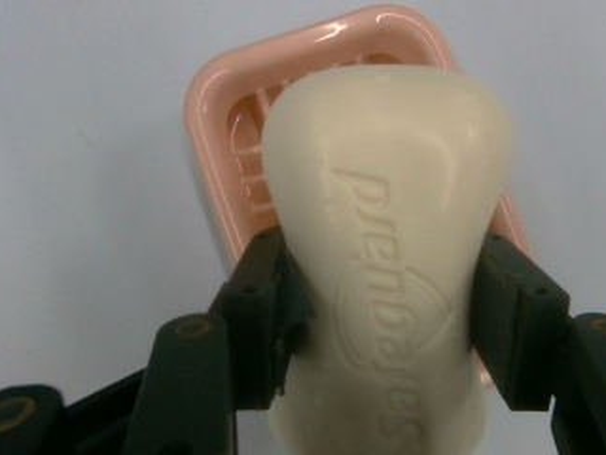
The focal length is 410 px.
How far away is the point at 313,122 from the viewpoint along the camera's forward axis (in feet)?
0.262

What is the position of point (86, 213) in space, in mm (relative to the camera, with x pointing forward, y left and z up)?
(154, 78, 5)

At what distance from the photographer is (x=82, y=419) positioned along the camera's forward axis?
0.209 feet

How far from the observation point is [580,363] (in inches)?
2.37

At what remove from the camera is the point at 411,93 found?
0.260ft

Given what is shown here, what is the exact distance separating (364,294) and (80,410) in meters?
0.050

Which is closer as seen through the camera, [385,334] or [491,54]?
[385,334]

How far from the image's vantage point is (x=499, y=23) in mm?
156

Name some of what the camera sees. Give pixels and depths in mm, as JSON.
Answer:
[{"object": "pink soap dish", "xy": [220, 105], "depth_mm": 130}]

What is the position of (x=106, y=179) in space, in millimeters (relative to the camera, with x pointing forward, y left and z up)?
(155, 71, 18)

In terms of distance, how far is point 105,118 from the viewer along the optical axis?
156mm

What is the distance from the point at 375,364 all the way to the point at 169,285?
0.314ft

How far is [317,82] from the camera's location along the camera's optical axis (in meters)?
0.084

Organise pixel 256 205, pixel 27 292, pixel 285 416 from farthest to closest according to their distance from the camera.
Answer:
1. pixel 27 292
2. pixel 256 205
3. pixel 285 416

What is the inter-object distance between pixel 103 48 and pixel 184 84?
32 mm

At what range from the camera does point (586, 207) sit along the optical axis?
15.2 centimetres

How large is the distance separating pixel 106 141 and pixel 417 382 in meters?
0.136
